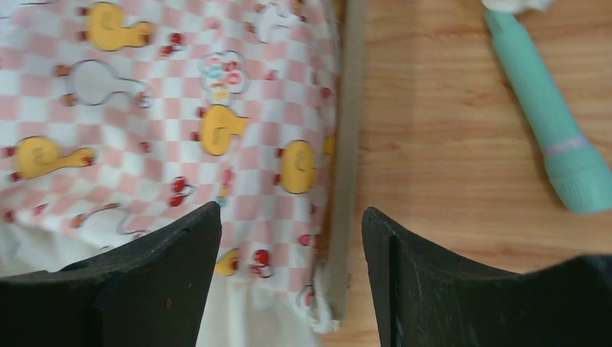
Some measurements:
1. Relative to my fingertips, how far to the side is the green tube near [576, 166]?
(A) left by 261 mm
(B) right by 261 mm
B
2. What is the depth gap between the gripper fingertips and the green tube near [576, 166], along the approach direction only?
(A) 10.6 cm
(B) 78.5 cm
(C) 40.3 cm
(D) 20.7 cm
A
